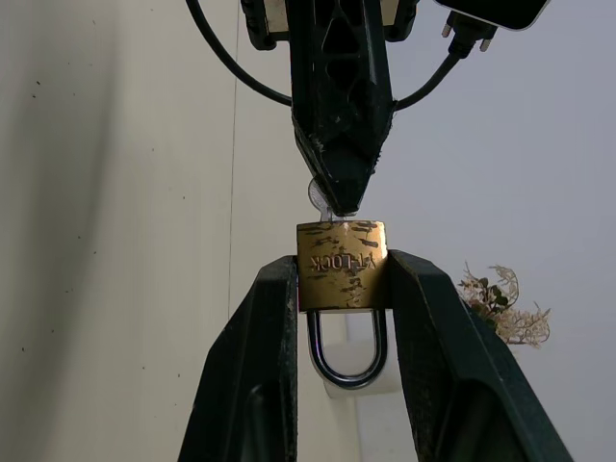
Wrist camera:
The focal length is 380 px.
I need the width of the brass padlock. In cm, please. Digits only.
2.3
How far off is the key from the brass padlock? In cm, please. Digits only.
2.3
